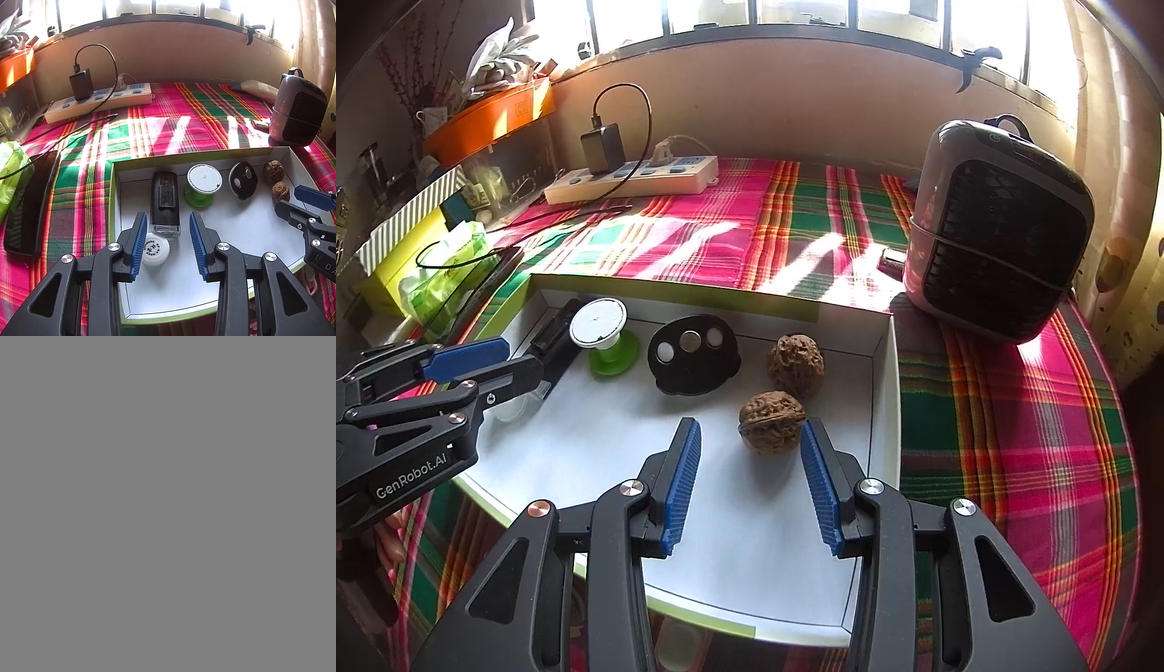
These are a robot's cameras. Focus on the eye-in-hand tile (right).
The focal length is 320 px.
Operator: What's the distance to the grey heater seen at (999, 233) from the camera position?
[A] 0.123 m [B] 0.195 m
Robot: A
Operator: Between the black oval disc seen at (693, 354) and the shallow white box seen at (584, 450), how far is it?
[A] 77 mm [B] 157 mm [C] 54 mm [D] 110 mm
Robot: A
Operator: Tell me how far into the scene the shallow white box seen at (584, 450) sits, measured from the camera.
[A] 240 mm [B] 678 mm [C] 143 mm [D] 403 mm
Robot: C
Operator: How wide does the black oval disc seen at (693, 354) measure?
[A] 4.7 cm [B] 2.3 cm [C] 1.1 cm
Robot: A
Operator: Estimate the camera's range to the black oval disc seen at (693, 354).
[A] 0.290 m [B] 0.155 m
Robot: B
